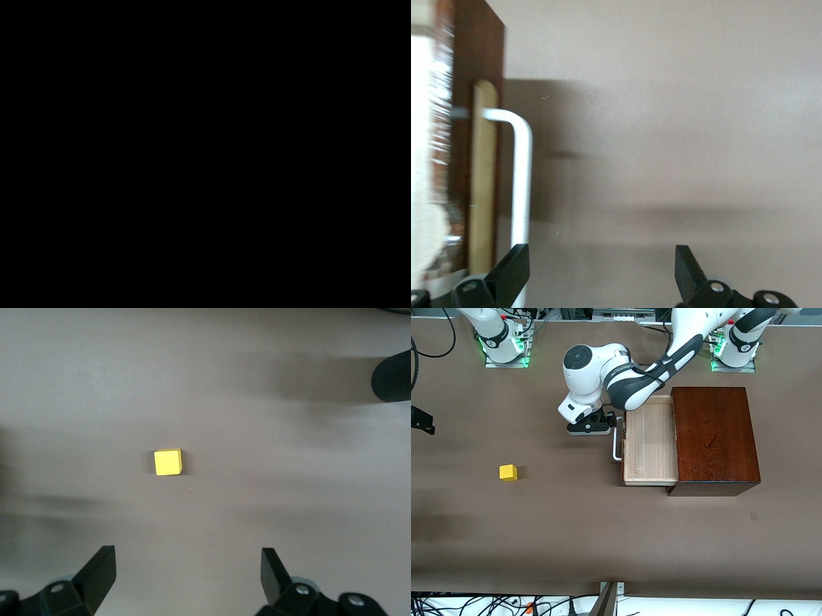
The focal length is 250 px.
the spot at (667, 154) camera depth (mm): 316
camera-nearest of the spot at (440, 152) and the handle bar at (521, 186): spot at (440, 152)
deeper of the spot at (479, 112) and the spot at (600, 244): spot at (600, 244)
depth reading for the spot at (584, 31) (mm): 313
distance camera to the spot at (668, 204) (mm): 319
the spot at (714, 58) z distance from camera (mm): 310
